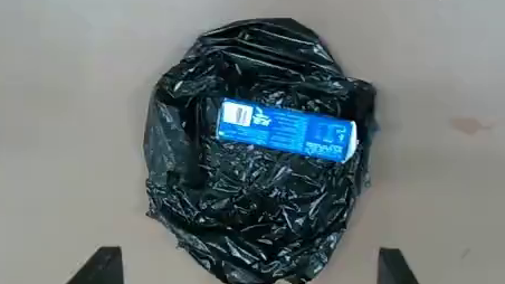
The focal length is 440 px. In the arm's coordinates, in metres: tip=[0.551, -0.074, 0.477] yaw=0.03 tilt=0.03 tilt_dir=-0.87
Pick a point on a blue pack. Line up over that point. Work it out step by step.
Blue pack: pixel (312, 135)
Where the gripper would land: (269, 106)
Offset right in the picture ≈ 0.056 m
Offset up in the picture ≈ -0.040 m
Picture right, in the arm's axes = (cos(yaw), sin(yaw)) = (cos(0.03), sin(0.03)) = (1.000, 0.030)
Picture up, in the arm's axes = (-sin(yaw), cos(yaw)) = (-0.030, 1.000)
Move = offset right × picture right + offset up × picture up = 0.056 × (1.000, 0.030) + (-0.040) × (-0.030, 1.000) = (0.057, -0.038) m
Goal = tip + move = (0.551, -0.074) + (0.057, -0.038) = (0.608, -0.112) m
Length of the move = √(0.057² + (-0.038)²) = 0.069 m
Lined up before moving (within 0.02 m)? 0.069 ≥ 0.02, so no
